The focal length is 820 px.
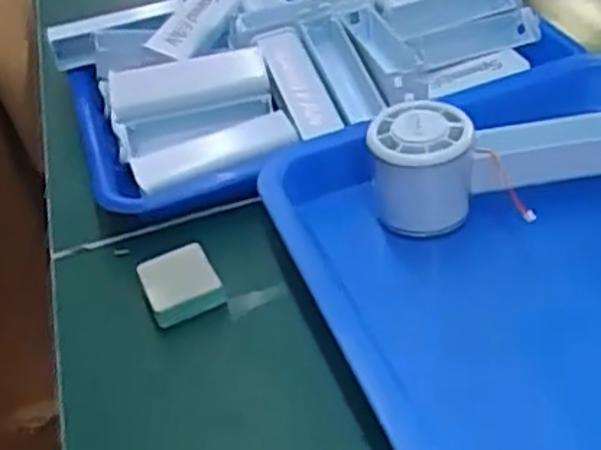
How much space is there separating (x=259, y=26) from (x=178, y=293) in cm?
21.9

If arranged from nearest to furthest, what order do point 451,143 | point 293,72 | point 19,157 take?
1. point 451,143
2. point 293,72
3. point 19,157

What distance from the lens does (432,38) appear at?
1.827 ft

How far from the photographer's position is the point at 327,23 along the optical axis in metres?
0.55

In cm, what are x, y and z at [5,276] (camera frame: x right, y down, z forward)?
(-24.6, 4.1, 71.4)

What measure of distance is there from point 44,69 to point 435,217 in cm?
34.0

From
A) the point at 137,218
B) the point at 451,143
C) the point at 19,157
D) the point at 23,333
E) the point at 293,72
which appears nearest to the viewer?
the point at 451,143

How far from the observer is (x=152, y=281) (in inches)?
17.51

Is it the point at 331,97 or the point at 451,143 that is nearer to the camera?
the point at 451,143

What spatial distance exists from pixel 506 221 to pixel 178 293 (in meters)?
0.18

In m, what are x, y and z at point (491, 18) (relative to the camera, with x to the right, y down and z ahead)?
(0.135, -0.146, 0.565)

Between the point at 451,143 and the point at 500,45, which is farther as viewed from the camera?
the point at 500,45

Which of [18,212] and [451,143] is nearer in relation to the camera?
[451,143]

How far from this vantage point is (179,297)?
434 mm

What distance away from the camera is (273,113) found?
0.53 m

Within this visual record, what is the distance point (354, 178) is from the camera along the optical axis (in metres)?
0.49

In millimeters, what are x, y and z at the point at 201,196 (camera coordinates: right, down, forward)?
(-58, -17, 496)

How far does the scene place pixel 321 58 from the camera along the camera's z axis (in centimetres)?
55.7

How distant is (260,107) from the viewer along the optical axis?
1.750 ft

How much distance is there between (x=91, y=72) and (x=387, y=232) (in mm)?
274

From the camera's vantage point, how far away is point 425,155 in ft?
1.38

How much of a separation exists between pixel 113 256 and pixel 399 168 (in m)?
0.18

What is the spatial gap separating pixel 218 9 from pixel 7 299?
315 millimetres
